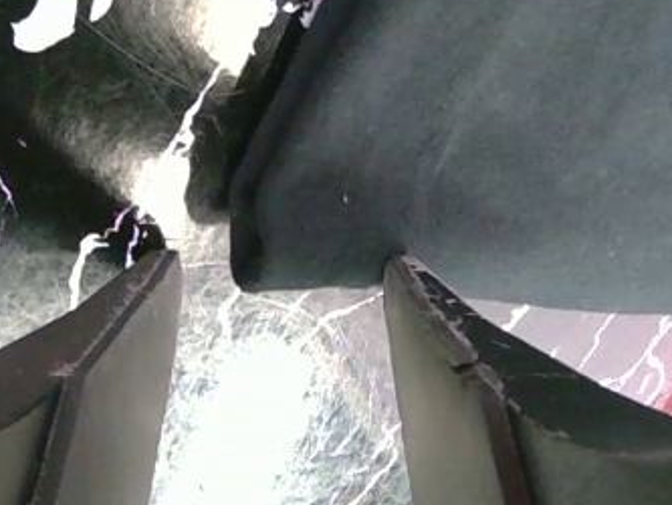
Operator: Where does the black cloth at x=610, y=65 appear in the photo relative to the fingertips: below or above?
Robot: above
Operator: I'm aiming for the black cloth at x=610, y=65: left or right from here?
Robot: right
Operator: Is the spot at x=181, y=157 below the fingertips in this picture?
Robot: no
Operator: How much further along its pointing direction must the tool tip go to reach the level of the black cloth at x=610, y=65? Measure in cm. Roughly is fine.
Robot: 6 cm
